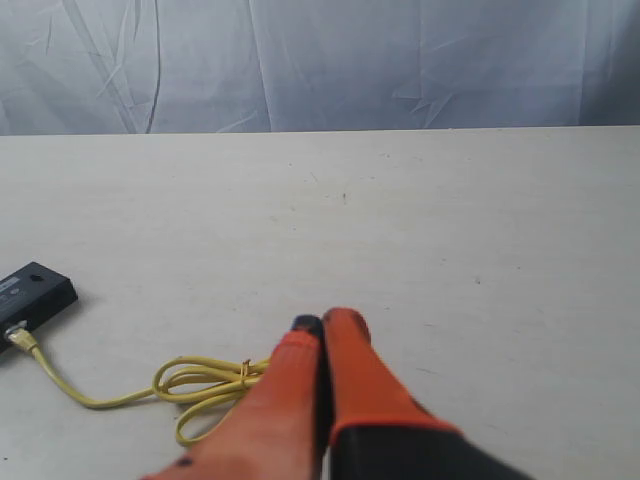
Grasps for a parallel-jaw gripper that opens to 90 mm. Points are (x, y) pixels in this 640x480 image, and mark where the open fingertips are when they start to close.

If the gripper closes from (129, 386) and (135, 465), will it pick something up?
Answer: No

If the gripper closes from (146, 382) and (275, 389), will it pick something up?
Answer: Yes

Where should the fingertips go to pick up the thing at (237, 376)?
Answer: [[149, 379], [270, 401]]

